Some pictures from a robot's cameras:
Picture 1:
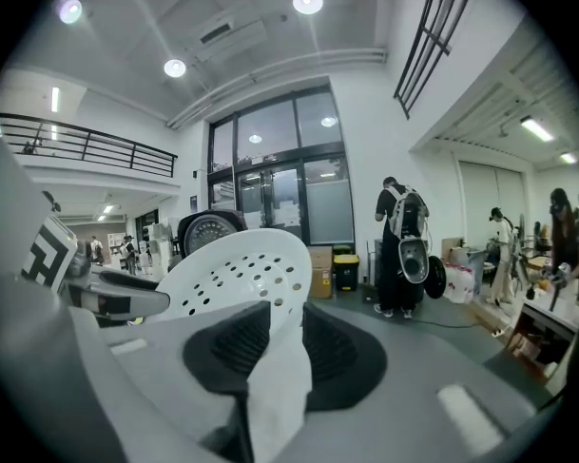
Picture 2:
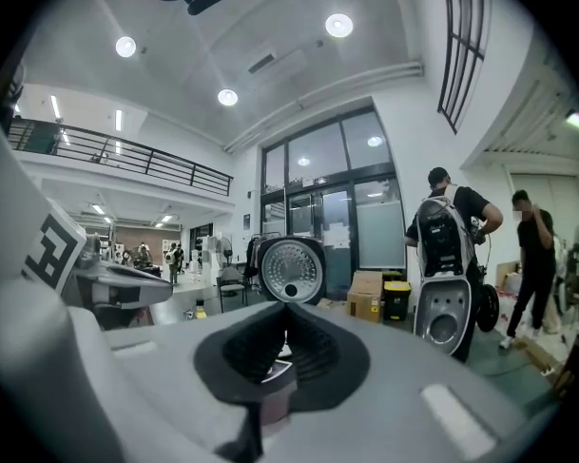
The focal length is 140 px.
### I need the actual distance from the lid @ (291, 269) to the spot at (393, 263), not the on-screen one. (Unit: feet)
8.7

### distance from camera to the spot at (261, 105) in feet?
10.2

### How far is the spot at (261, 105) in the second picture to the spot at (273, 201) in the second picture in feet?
8.9

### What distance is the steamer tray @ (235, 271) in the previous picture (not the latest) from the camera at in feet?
0.6

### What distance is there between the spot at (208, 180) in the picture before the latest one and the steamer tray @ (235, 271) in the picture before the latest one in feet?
13.4

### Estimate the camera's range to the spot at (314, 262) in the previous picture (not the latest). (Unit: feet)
7.4

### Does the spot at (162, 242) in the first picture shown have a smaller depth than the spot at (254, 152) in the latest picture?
Yes

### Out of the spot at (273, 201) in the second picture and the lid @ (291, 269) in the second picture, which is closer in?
lid @ (291, 269) in the second picture

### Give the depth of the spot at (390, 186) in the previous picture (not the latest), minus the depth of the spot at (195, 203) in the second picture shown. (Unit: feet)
-6.9

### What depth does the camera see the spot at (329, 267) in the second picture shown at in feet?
9.6

